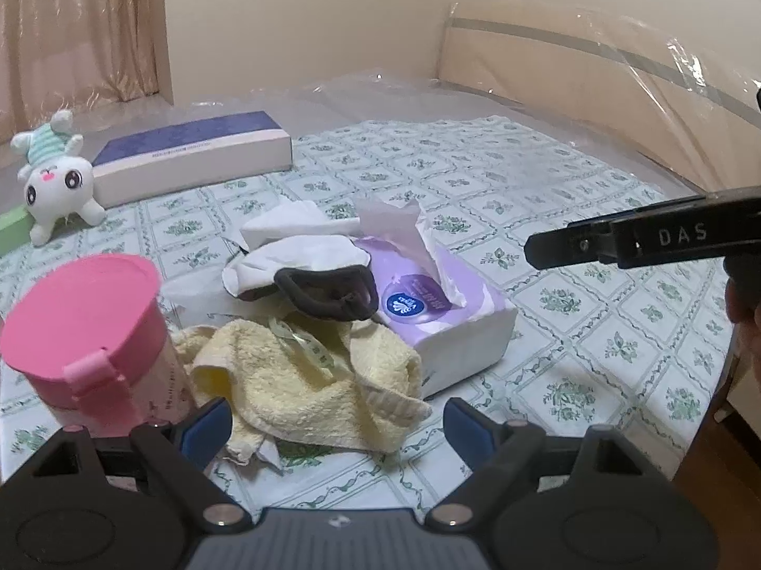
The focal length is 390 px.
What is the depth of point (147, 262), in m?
0.185
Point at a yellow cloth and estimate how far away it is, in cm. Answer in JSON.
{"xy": [379, 396], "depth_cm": 20.1}
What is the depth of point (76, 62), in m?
1.356
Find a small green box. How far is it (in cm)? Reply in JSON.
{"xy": [7, 232], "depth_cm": 44.0}
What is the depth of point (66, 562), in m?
0.038
